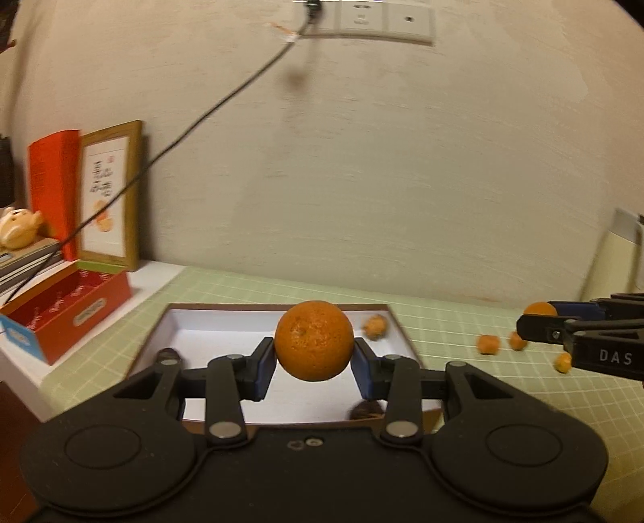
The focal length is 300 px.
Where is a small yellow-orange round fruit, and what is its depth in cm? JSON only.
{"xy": [314, 334], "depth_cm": 13.5}
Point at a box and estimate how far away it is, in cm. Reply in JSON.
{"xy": [88, 304], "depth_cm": 38.2}
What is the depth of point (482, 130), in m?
0.442
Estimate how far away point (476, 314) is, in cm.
50.9
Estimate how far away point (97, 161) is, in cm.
57.0
